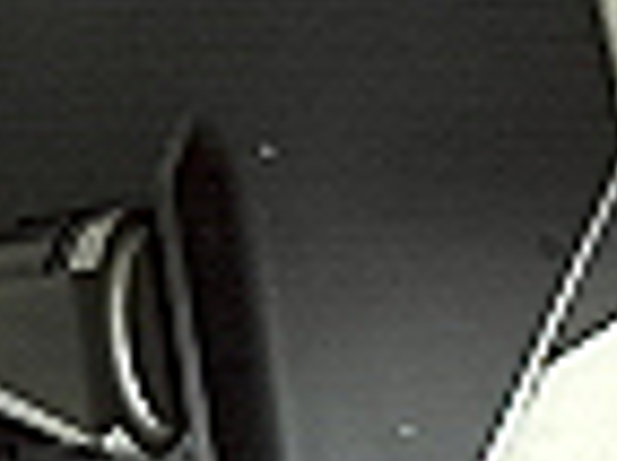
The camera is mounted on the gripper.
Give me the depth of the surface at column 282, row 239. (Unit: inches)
Approximately 16.3 in.

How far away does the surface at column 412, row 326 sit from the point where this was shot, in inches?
Roughly 15.8 in from the viewpoint.

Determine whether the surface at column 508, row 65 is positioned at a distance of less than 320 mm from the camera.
no

